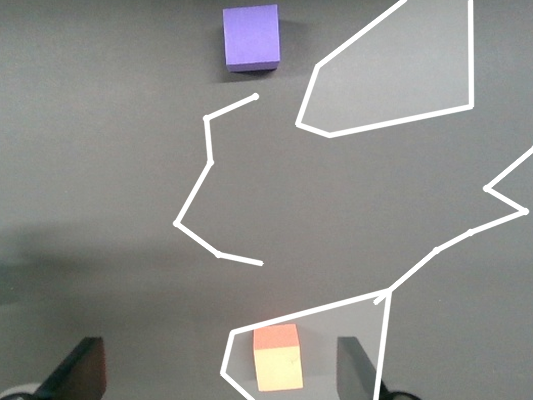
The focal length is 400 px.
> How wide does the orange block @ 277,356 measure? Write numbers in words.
Six centimetres.
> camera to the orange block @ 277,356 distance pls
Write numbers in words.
Fifty-two centimetres.
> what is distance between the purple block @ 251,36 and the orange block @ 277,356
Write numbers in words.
Forty centimetres.
